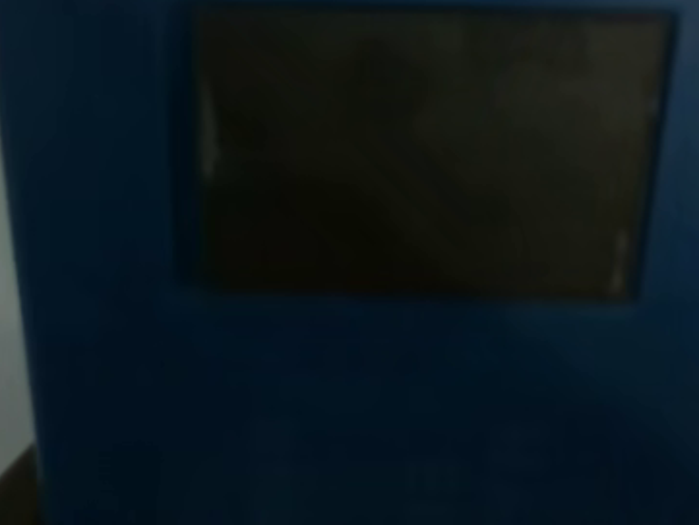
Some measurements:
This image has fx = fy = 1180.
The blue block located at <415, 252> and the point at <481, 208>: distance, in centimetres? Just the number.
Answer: 0.5
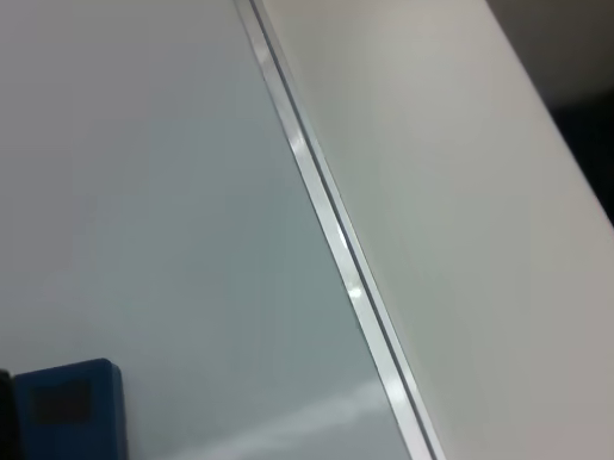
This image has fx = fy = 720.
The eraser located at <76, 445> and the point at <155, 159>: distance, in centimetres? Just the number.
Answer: 17.7
